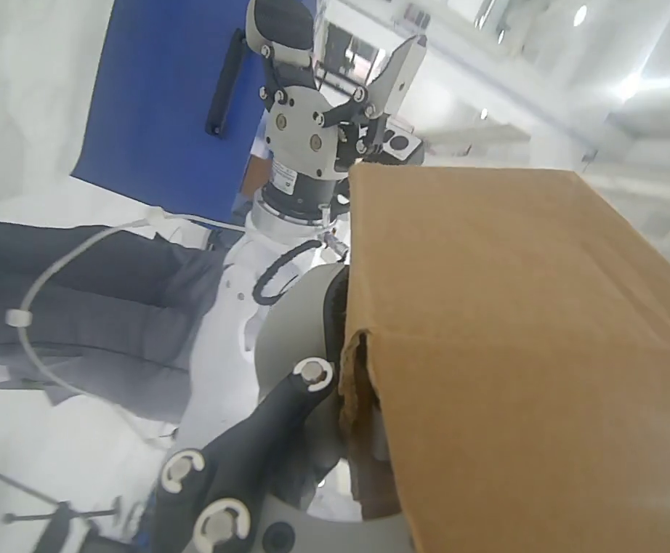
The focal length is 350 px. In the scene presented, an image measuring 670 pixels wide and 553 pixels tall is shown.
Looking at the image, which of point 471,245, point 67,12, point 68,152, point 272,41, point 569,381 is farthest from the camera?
point 68,152

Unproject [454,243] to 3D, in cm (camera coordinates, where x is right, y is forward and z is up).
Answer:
(3.4, 9.7, 0.9)

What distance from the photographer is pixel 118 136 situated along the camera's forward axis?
18.23 inches

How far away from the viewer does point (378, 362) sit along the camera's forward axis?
70mm

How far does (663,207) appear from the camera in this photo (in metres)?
4.277

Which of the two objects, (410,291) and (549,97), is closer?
(410,291)

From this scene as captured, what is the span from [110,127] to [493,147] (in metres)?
7.289

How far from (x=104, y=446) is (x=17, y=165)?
2.878 meters

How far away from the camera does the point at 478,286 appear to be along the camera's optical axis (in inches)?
3.34

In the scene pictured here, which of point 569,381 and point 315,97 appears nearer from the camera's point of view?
point 569,381

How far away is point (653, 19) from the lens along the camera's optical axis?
373.6 cm

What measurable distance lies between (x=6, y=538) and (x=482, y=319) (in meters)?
2.820

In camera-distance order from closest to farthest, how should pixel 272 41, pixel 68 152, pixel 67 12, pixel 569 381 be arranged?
pixel 569 381
pixel 272 41
pixel 67 12
pixel 68 152

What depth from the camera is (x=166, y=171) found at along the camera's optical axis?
504 mm

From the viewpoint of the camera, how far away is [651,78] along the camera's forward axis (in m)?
4.042

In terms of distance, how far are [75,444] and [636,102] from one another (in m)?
6.994

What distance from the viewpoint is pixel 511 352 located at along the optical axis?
71 millimetres

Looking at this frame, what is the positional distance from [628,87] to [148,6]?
6183 mm

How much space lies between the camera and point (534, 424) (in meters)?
0.061

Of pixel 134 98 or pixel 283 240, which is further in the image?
pixel 134 98

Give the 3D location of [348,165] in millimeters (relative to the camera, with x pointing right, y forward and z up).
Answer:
(11, 276, 86)

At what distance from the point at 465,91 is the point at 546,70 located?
1371 mm

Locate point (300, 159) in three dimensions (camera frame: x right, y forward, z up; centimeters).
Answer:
(-2.7, 27.9, 9.1)
